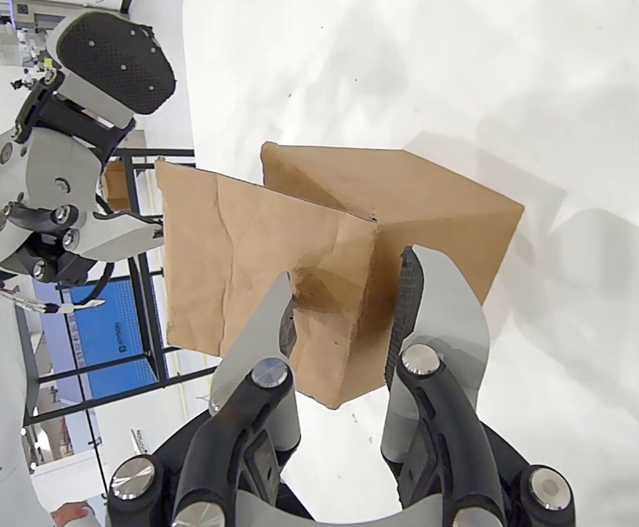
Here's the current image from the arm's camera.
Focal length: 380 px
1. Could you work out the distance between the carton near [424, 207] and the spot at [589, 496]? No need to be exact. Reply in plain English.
It comes to 5 inches.
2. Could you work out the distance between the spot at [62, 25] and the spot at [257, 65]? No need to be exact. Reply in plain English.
It comes to 7 inches.
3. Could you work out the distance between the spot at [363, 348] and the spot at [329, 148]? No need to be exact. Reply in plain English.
It comes to 3 inches.
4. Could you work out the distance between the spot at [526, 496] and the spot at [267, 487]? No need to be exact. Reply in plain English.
It comes to 2 inches.
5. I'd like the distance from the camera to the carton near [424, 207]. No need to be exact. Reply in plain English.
I'd say 5 inches.
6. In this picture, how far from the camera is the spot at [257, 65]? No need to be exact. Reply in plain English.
Maybe 13 inches.
